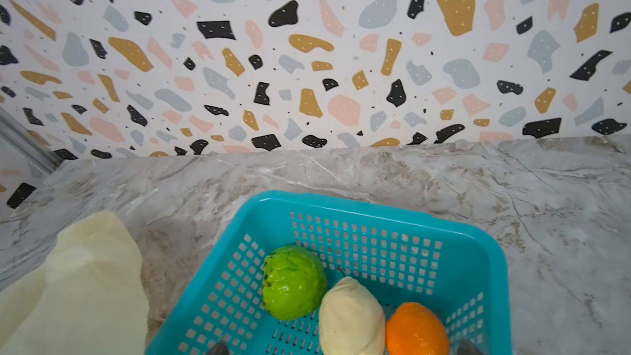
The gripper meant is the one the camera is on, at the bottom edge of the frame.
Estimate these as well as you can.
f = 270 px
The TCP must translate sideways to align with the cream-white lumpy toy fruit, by 0.7 centimetres right.
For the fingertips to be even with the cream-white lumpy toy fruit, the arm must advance 10.5 centimetres.
